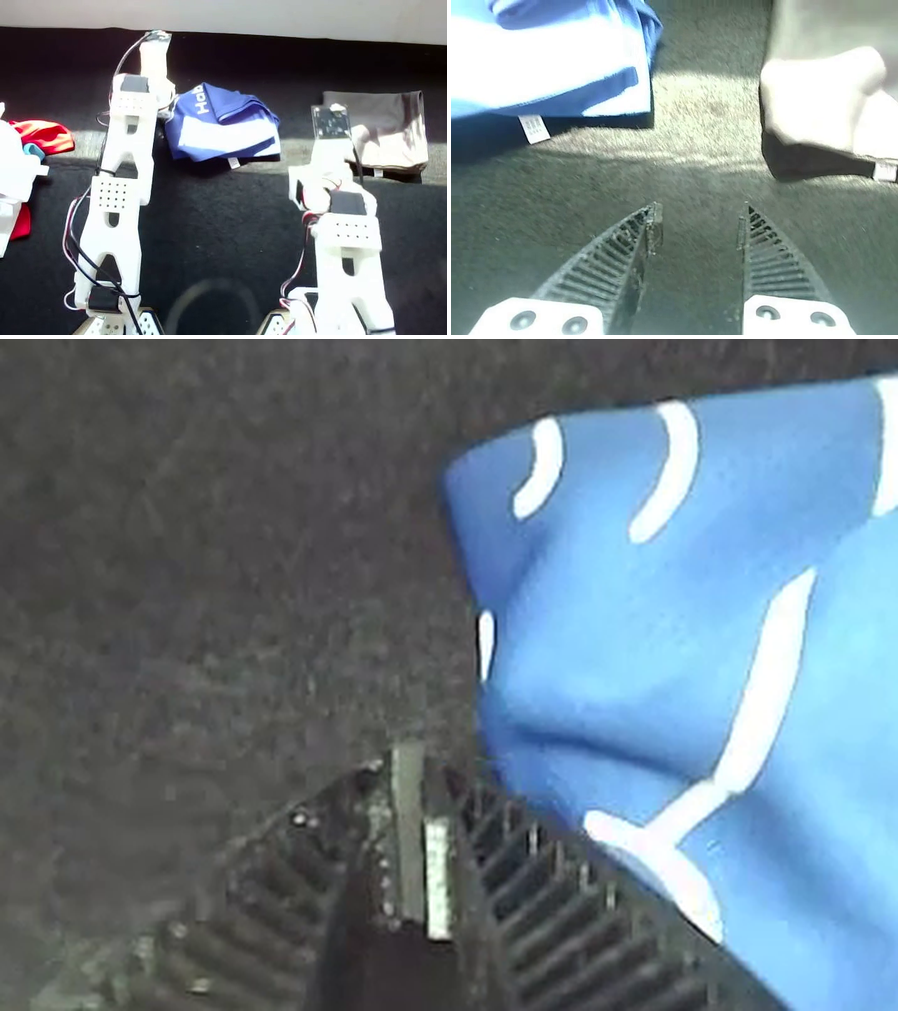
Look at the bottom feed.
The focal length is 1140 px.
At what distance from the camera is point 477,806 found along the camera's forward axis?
0.396 ft

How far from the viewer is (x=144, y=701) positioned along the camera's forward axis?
14.0cm

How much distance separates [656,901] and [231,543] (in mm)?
65

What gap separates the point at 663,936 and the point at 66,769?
0.257 ft

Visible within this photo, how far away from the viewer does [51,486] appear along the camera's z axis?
0.134m

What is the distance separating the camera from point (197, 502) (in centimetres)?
13.4

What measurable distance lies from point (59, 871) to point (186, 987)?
0.056 metres

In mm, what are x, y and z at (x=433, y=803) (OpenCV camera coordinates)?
(-2, 14, 125)

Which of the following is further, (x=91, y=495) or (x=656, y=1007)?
(x=91, y=495)

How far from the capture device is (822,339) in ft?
0.423

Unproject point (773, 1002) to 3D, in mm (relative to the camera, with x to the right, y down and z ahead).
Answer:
(26, 26, 91)

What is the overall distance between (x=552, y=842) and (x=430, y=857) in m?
0.016

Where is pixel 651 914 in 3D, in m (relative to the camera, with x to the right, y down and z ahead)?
(0.018, 0.021, 0.102)

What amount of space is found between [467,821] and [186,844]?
4.0 cm

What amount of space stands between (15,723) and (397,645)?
0.047 m

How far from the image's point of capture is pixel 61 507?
135 millimetres

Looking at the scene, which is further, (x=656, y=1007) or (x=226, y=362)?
(x=226, y=362)

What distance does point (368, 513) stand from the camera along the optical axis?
0.134 meters

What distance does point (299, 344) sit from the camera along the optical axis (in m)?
0.130

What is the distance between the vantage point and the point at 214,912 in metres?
0.104
